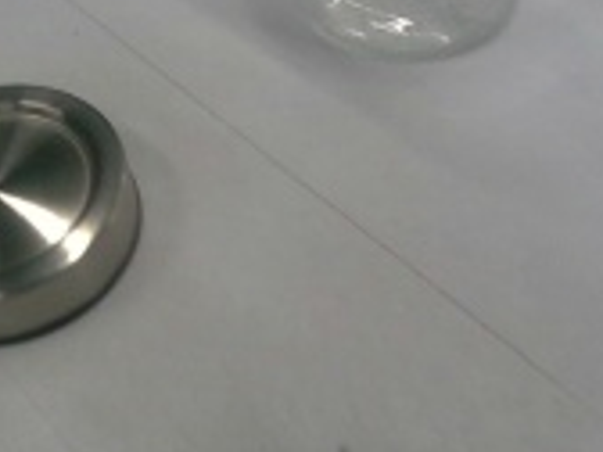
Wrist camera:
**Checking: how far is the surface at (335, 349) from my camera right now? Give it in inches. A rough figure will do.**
Estimated at 7 in.

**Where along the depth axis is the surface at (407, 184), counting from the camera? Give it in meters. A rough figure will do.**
Estimated at 0.22 m.

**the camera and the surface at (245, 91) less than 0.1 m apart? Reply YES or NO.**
NO

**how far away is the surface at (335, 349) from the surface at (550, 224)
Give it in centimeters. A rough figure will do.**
~7 cm

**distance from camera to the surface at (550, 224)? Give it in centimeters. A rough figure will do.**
The surface at (550, 224) sits about 21 cm away.

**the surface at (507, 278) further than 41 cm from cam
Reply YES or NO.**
NO

